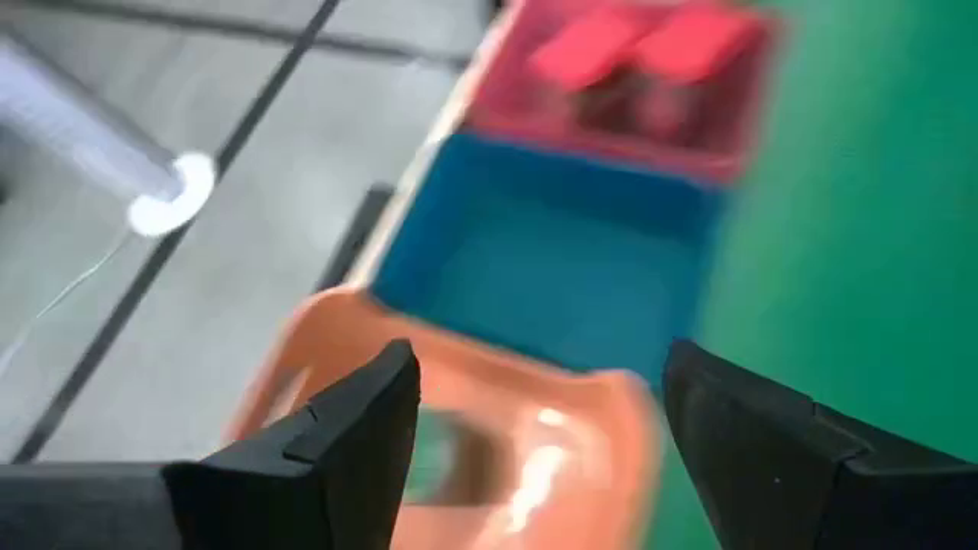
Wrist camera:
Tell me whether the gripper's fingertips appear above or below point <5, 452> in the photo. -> above
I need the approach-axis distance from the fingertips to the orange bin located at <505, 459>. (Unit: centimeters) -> ~14.9cm
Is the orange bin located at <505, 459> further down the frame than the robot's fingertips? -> yes
